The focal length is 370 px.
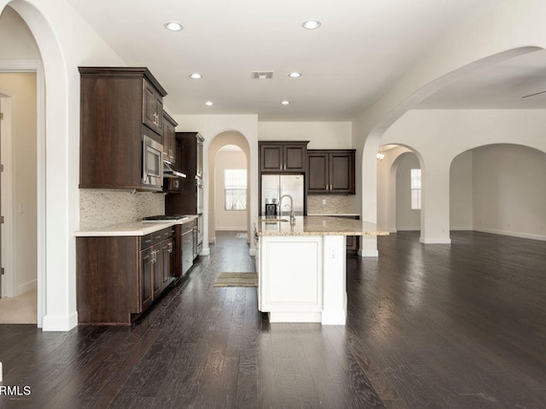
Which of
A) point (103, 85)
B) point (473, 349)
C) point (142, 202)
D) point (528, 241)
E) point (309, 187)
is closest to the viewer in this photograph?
point (473, 349)

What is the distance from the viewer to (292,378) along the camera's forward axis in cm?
238

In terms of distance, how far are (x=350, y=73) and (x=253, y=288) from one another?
10.8ft

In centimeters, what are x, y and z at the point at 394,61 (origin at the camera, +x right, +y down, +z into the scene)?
(158, -186, 481)

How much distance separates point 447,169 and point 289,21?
667cm

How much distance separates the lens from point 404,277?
18.0ft

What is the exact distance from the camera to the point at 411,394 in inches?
86.7

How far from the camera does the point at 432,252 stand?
25.6ft

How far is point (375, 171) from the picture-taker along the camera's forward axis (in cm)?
777

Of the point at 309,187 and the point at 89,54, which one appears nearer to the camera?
the point at 89,54

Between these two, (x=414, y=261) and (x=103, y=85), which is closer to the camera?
(x=103, y=85)

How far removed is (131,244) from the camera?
11.0 feet

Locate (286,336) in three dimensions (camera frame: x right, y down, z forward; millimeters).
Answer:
(113, 1126, 3132)

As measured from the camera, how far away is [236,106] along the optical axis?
277 inches

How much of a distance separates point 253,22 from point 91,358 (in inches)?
131

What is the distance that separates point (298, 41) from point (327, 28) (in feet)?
1.43

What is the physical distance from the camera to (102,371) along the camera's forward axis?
2461 millimetres

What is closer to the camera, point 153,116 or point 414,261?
point 153,116

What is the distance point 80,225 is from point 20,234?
159 centimetres

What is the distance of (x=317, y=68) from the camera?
5.04m

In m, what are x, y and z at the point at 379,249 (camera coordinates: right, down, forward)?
(2.46, 1.04, 8.58)

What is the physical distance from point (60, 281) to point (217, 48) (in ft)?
9.92

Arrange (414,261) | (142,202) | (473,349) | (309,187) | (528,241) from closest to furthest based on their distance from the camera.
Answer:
(473,349) → (142,202) → (414,261) → (309,187) → (528,241)
